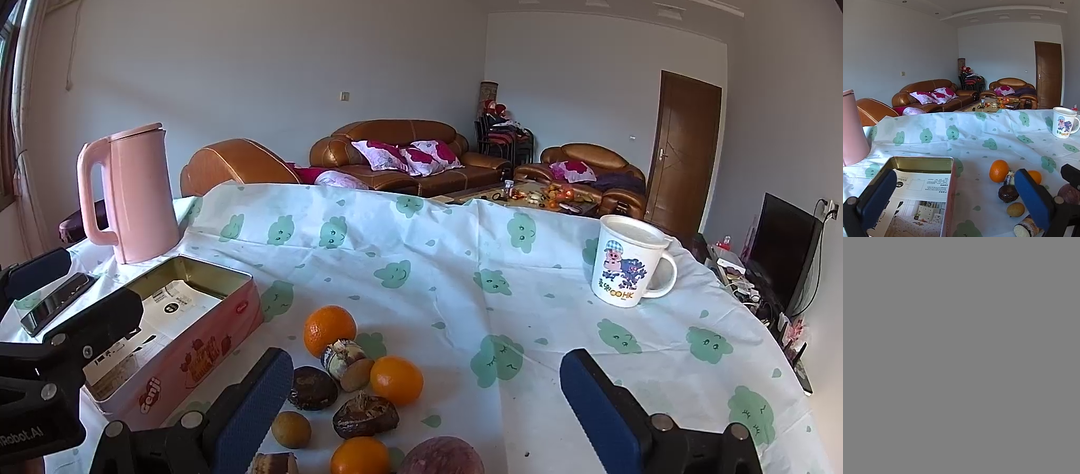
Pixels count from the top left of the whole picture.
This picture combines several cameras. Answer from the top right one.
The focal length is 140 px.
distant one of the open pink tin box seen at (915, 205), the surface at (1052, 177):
The surface at (1052, 177).
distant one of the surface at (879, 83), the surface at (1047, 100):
The surface at (1047, 100).
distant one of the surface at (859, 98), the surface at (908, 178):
The surface at (859, 98).
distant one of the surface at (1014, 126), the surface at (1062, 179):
The surface at (1014, 126).
